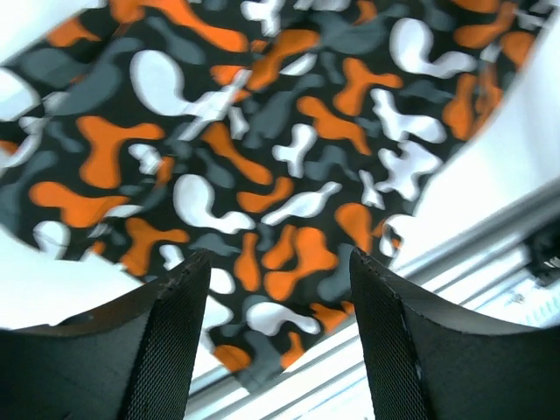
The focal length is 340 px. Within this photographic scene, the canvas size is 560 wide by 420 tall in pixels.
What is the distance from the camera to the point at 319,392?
333 millimetres

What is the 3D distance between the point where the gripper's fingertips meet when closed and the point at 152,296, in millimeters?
68

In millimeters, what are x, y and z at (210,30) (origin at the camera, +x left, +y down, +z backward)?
(48, -122, -226)

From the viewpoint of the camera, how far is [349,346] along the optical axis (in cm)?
33.3

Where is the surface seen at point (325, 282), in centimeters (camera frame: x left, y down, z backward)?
(-3.7, 6.0, -29.4)

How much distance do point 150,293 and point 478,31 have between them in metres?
0.286

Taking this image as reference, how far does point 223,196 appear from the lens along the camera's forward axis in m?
0.270

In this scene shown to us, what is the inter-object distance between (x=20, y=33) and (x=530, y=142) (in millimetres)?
462

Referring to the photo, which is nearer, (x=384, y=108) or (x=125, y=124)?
(x=125, y=124)

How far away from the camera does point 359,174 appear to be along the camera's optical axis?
274 millimetres

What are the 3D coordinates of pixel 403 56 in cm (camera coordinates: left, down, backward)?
(-9.8, -12.5, -27.0)

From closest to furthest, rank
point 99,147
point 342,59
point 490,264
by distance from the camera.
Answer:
point 99,147
point 342,59
point 490,264

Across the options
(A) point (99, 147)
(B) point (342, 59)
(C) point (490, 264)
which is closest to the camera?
(A) point (99, 147)

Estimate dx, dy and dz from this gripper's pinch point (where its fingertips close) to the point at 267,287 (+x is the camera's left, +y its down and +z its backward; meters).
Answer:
(0.010, 0.045, -0.138)

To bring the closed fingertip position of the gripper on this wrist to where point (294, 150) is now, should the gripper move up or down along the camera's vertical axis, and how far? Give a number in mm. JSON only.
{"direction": "up", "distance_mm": 68}

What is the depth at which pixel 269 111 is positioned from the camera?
267mm

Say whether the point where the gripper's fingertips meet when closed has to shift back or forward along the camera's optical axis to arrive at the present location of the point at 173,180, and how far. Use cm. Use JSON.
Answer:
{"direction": "forward", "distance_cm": 10.8}

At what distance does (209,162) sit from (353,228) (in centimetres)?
12.8

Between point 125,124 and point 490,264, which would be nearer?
point 125,124

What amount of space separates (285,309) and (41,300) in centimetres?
19.0

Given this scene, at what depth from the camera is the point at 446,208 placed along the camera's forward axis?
1.120ft

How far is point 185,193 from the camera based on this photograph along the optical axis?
26.4 centimetres

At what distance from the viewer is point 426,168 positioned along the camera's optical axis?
26.7 centimetres

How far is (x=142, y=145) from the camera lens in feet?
0.732

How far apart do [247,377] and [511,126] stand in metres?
0.356

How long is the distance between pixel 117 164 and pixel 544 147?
0.421 m
